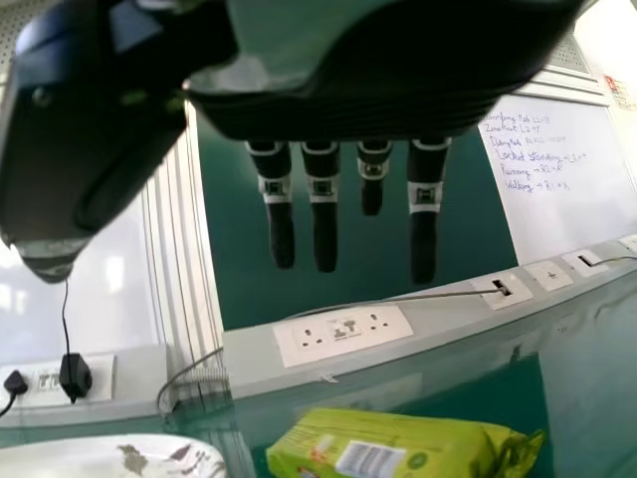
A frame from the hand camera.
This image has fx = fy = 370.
[request] how far apart the spot at pixel 215,149 and the spot at pixel 579,258
I need it in cm. Leave out the unit.
[reply] 83.8
[request] Say the depth of the spot at pixel 579,258. I need it in cm. Leave out the unit.
[reply] 78.9
[request] What depth would a depth sensor at the camera report for the spot at pixel 565,292? I need it in cm. Leave out the unit.
[reply] 69.8
